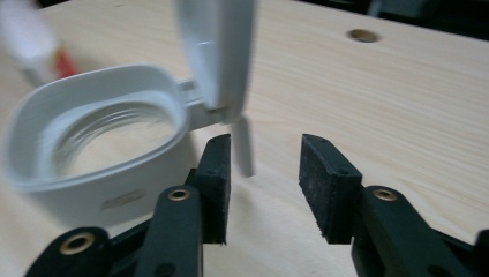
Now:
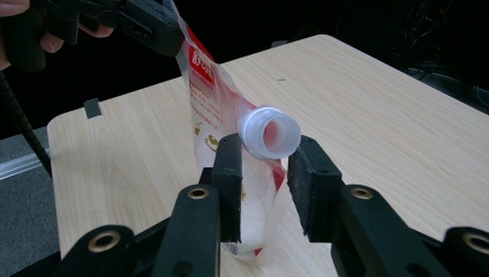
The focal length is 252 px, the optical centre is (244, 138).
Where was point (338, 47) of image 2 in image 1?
out of view
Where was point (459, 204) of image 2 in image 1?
[256, 43]
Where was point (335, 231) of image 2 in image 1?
on the gripper
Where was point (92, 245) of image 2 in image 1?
on the gripper
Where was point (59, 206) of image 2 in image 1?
out of view
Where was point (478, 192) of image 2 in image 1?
[269, 35]
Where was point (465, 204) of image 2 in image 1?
[259, 42]
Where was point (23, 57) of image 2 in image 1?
out of view
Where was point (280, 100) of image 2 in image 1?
[117, 18]
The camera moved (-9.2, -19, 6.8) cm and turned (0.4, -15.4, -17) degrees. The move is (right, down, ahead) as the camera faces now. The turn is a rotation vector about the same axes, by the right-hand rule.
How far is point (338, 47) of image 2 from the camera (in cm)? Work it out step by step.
Match in image 1: out of view, so can't triangulate
Depth ~ 55.1 cm
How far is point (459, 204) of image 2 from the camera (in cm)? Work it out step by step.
Match in image 1: (256, 43)
Lens distortion: small
Without the rotation = (256, 43) rotated by (-0.4, 15.4, 17) degrees = (355, 57)
Parallax in y = 57 - 204 = -147 px
Pixels from centre = 57 - 138 = -81 px
Depth = (focal length * move down - pixels from centre * move ahead) / parallax = (252 * (-19) - (-81) * 6.8) / (-147) = (-4788 - (-550.8)) / (-147) = -4237.2 / (-147) = 28.8 cm
